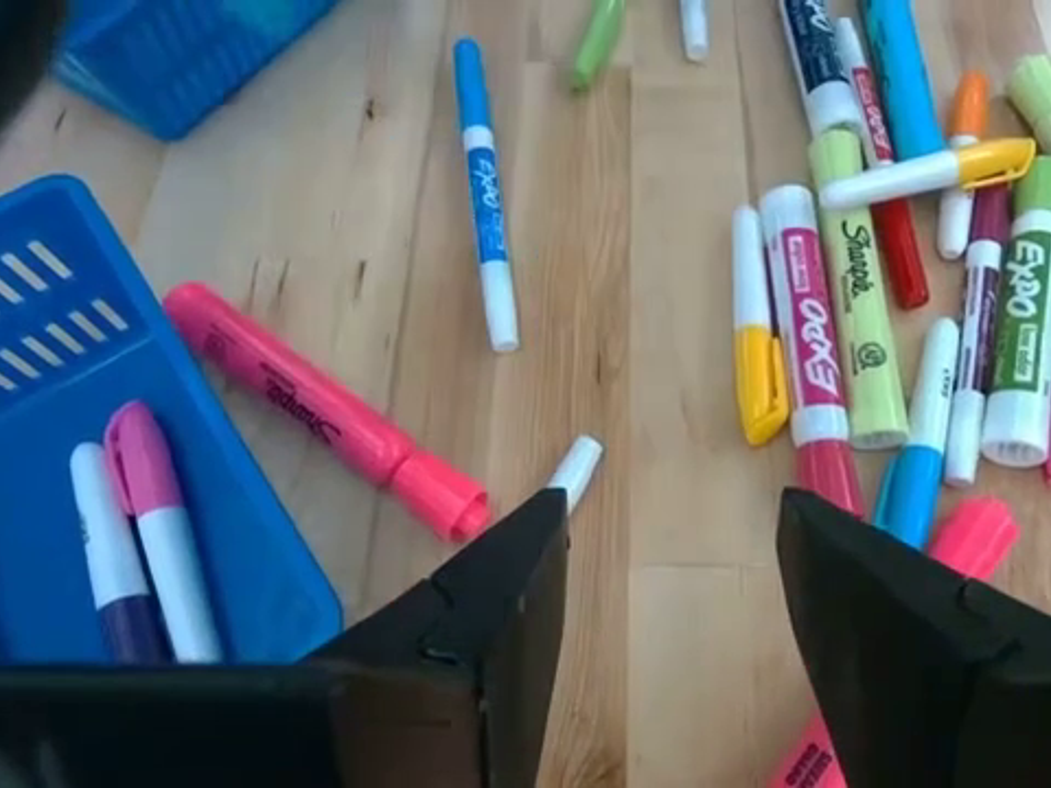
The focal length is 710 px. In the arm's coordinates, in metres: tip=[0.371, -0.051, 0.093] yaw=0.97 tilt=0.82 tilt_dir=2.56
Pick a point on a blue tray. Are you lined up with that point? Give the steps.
Blue tray: pixel (40, 416)
Spot straight below the gripper: (658, 633)
Gap right in the picture ≈ -0.190 m
Gap up in the picture ≈ 0.061 m
Picture right, in the arm's axes = (cos(yaw), sin(yaw)) = (cos(0.97), sin(0.97)) = (0.565, 0.825)
Picture up, in the arm's axes = (-sin(yaw), cos(yaw)) = (-0.825, 0.565)
Move = gap right · picture right + gap up · picture up = -0.190 · (0.565, 0.825) + 0.061 · (-0.825, 0.565) = (-0.158, -0.122) m
Target = tip + move = (0.371, -0.051) + (-0.158, -0.122) = (0.213, -0.173) m
Length of the move = √((-0.158)² + (-0.122)²) = 0.200 m
Lined up (within 0.02 m)? 0.200 ≥ 0.02, so no
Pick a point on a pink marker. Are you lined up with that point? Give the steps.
Pink marker: pixel (325, 412)
Spot straight below the gripper: (658, 633)
Gap right in the picture ≈ -0.096 m
Gap up in the picture ≈ 0.058 m
Picture right, in the arm's axes = (cos(yaw), sin(yaw)) = (cos(0.97), sin(0.97)) = (0.565, 0.825)
Picture up, in the arm's axes = (-sin(yaw), cos(yaw)) = (-0.825, 0.565)
Move = gap right · picture right + gap up · picture up = -0.096 · (0.565, 0.825) + 0.058 · (-0.825, 0.565) = (-0.102, -0.046) m
Target = tip + move = (0.371, -0.051) + (-0.102, -0.046) = (0.269, -0.097) m
Length of the move = √((-0.102)² + (-0.046)²) = 0.112 m
Lined up (within 0.02 m)? 0.112 ≥ 0.02, so no
